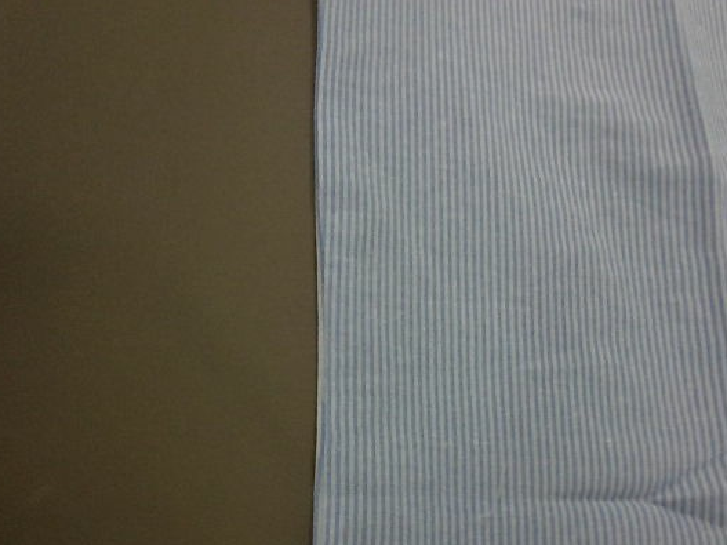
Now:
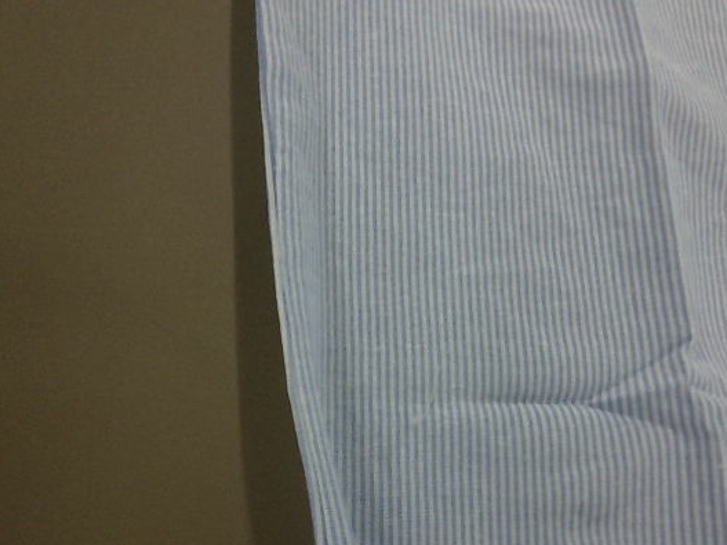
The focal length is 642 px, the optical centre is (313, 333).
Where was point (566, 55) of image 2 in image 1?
[630, 148]
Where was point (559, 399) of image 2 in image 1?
[623, 496]
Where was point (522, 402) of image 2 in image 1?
[587, 499]
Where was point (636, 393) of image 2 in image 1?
[700, 492]
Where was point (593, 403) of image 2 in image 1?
[657, 501]
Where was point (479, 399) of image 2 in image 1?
[545, 497]
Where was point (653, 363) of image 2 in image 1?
[715, 463]
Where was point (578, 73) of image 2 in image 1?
[642, 166]
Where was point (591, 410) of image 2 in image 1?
[654, 508]
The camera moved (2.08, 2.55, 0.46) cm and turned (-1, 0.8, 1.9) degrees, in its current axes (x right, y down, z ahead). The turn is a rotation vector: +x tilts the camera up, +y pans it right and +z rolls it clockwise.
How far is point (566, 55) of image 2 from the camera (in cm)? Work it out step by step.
Same point in image 1: (630, 148)
Lens distortion: small
Corrected for the turn = (630, 148) rotated by (1, -0.8, -1.9) degrees = (614, 127)
Shift in y = 127 − 55 = 72 px
Pixels from centre = 127 − 333 = -206 px
Depth = (focal length × move down − pixels from centre × move ahead) / shift = (642 × 2.55 − (-206) × 0.46) / 72 = (1637.1 − (-94.76)) / 72 = 1731.86 / 72 = 24.1 cm
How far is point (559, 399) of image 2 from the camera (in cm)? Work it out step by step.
Same point in image 1: (623, 496)
Lens distortion: small
Corrected for the turn = (623, 496) rotated by (1, -0.8, -1.9) degrees = (616, 473)
Shift in y = 473 − 399 = 74 px
Pixels from centre = 473 − 333 = 140 px
Depth = (focal length × move down − pixels from centre × move ahead) / shift = (642 × 2.55 − 140 × 0.46) / 74 = (1637.1 − 64.4) / 74 = 1572.7 / 74 = 21.3 cm
